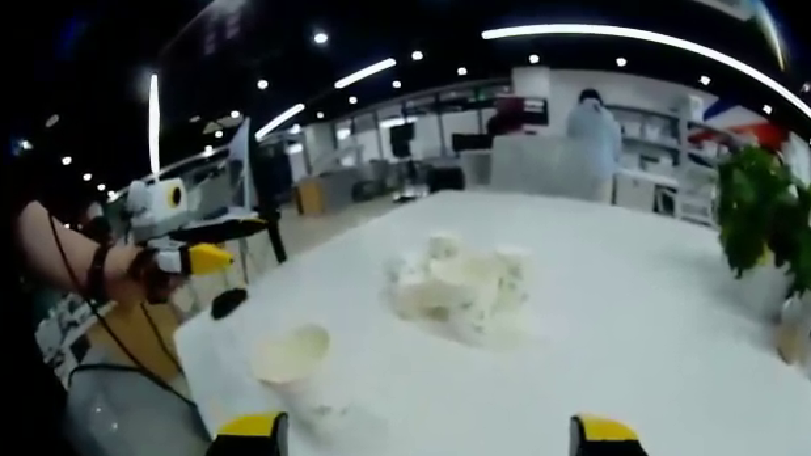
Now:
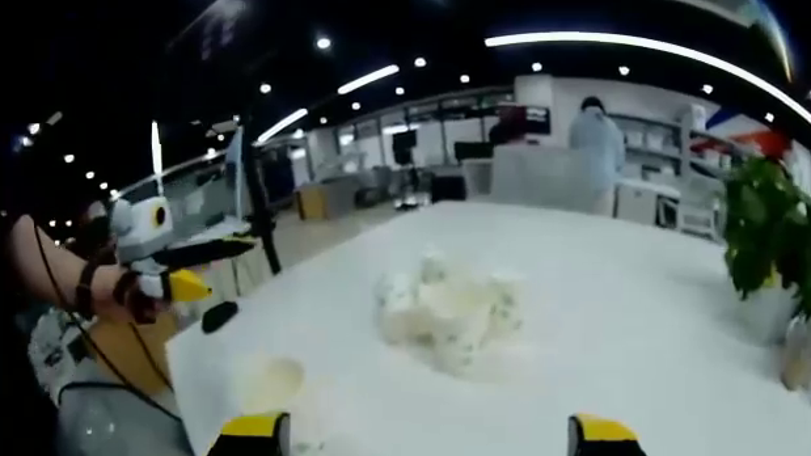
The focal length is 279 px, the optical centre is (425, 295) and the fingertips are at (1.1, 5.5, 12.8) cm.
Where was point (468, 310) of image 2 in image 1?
[479, 281]
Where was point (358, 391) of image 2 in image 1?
[373, 360]
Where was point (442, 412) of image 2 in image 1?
[456, 376]
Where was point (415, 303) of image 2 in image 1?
[427, 277]
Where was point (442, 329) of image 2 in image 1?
[455, 297]
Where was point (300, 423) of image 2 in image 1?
[323, 387]
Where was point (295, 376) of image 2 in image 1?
[321, 341]
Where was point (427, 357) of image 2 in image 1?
[438, 328]
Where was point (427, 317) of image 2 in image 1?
[439, 289]
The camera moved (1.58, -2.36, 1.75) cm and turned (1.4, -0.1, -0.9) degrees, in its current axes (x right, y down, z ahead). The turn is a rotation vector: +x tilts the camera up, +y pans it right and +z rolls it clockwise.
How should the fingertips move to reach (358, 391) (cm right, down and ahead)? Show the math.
In image 1: (373, 360)
Lens distortion: too large to triangulate
Depth ≈ 29.3 cm
Right of the camera ≈ -7.5 cm
Down from the camera ≈ 10.7 cm
Offset = (right, down, depth) - fingertips = (-7.5, 10.7, 29.3) - (1.1, 5.5, 12.8) = (-8.6, 5.2, 16.5) cm
Between the fingers? no
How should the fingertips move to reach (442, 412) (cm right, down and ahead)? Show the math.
In image 1: (456, 376)
Lens distortion: too large to triangulate
Depth ≈ 26.0 cm
Right of the camera ≈ 1.7 cm
Down from the camera ≈ 11.6 cm
Offset = (right, down, depth) - fingertips = (1.7, 11.6, 26.0) - (1.1, 5.5, 12.8) = (0.6, 6.1, 13.2) cm
Between the fingers? no
